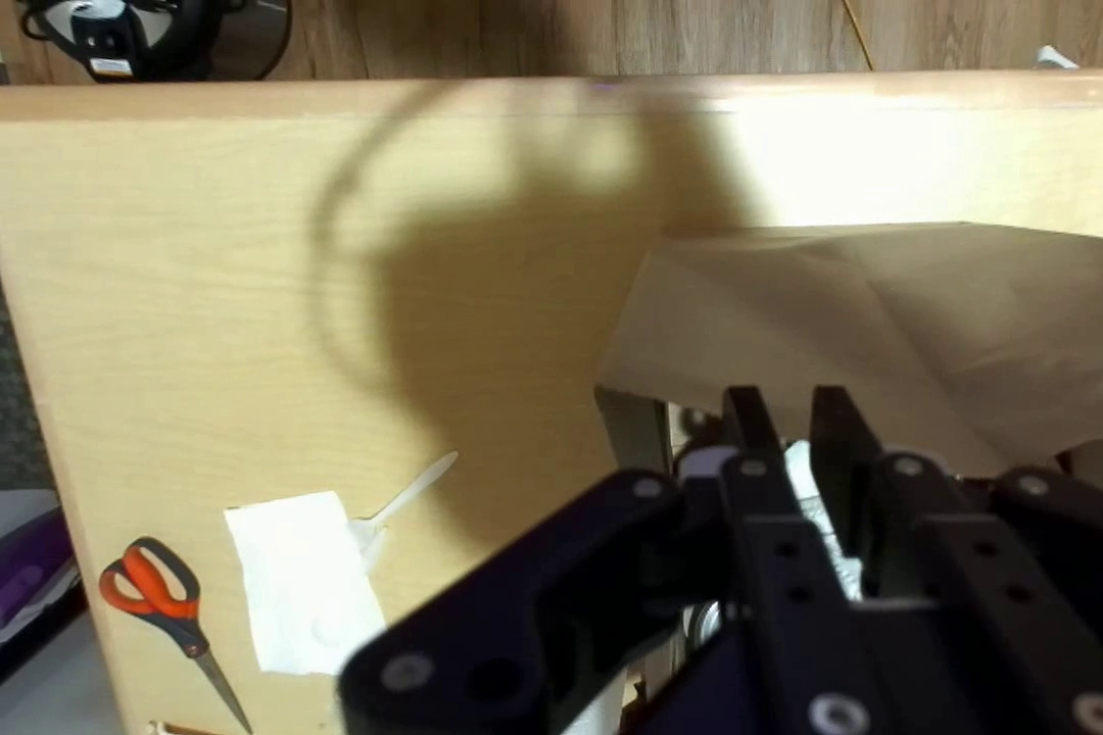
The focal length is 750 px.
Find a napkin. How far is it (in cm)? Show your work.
Pixel: (300, 581)
Edges: (247, 599), (365, 574)
Size in the image = sqrt((365 - 247)^2 + (599 - 574)^2) = 121 px
True size: about 11.2 cm
Distance = focal length * true size / size in the image = 750 * 11.2 / 121 = 69.4 cm
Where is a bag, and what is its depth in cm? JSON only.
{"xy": [980, 327], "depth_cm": 27.3}
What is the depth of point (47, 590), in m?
1.29
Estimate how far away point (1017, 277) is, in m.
0.32
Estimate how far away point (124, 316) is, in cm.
58.3
